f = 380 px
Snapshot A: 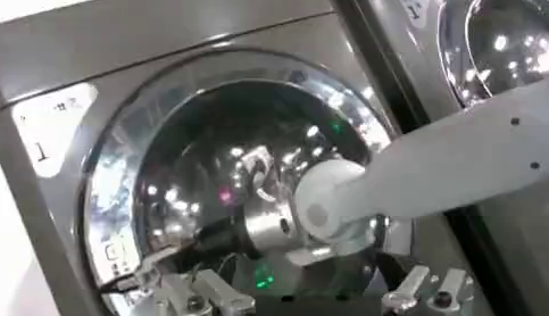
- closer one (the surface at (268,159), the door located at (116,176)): The door located at (116,176).
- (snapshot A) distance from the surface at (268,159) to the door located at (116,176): 243 mm.
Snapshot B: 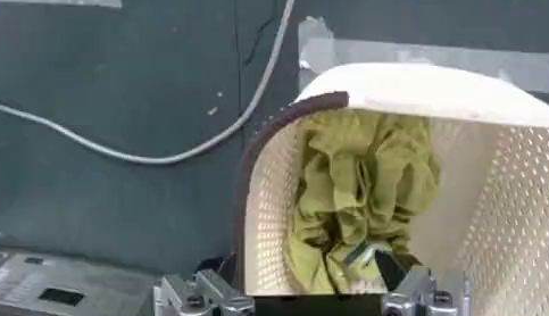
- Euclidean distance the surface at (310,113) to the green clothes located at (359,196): 205 mm.
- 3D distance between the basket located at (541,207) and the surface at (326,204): 220 mm.
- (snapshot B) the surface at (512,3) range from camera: 395 mm.
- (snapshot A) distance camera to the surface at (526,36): 1039 mm.
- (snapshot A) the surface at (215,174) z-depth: 626 mm.
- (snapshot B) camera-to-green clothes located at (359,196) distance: 413 mm.
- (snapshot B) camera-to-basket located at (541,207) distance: 366 mm.
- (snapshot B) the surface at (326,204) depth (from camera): 418 mm.
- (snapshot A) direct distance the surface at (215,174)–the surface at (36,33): 364 mm.
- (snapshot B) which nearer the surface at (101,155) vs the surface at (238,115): The surface at (238,115).
